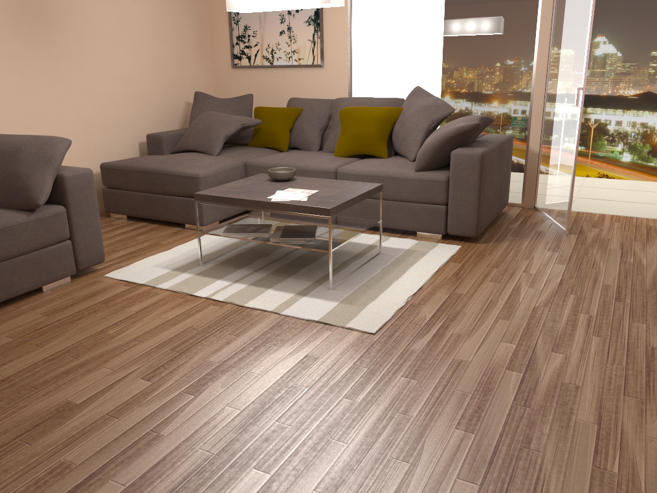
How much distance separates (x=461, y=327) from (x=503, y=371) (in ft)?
1.64

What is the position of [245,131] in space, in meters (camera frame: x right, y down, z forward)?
(-0.91, -1.26, 6.29)

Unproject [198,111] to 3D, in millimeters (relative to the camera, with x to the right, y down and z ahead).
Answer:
(-1418, -1467, 6254)

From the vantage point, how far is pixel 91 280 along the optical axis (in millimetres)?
4057

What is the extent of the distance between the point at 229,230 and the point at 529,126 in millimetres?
3247

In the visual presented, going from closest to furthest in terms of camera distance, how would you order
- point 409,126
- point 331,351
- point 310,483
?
point 310,483, point 331,351, point 409,126

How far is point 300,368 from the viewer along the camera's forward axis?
2826 millimetres

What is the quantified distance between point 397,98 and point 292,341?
3492 mm

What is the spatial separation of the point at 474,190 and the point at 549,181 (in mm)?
1221

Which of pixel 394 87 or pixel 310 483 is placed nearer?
pixel 310 483

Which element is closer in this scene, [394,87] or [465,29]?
[465,29]

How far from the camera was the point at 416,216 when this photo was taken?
16.0 ft

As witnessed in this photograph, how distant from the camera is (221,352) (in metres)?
3.01

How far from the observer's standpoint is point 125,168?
17.8 ft

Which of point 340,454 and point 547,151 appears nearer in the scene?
point 340,454

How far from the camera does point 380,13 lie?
19.8 feet

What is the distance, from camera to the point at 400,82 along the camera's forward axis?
614 cm

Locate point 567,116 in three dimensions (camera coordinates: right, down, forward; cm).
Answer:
(205, -111, 491)

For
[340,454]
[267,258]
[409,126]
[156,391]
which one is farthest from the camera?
[409,126]

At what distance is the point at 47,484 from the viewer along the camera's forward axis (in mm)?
2071

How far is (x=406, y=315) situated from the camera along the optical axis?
340cm

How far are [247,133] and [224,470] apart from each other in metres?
4.69

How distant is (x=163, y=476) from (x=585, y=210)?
4.92 meters
